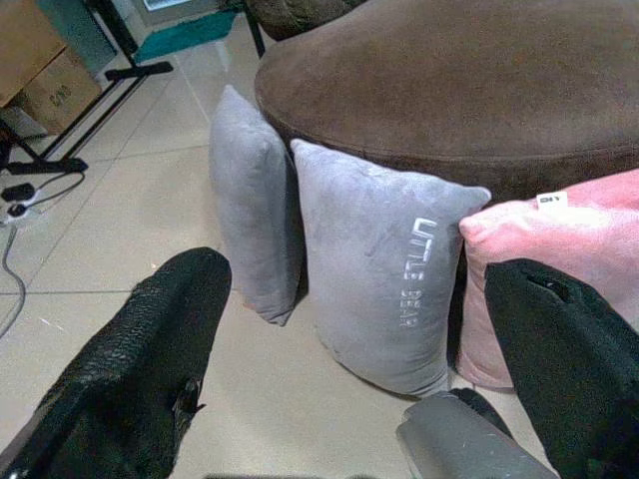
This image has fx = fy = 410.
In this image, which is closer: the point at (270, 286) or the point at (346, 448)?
the point at (346, 448)
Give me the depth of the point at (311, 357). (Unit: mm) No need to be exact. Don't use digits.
seven hundred sixty-nine millimetres
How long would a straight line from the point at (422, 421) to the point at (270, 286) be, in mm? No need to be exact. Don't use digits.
four hundred fifty-five millimetres
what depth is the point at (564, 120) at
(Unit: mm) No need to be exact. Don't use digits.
four hundred fifty-three millimetres
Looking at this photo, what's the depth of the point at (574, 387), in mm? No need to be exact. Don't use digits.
sixty-eight millimetres
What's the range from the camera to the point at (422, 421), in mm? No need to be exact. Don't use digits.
three hundred fifty-six millimetres
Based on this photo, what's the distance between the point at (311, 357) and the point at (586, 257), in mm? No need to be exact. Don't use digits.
five hundred eleven millimetres
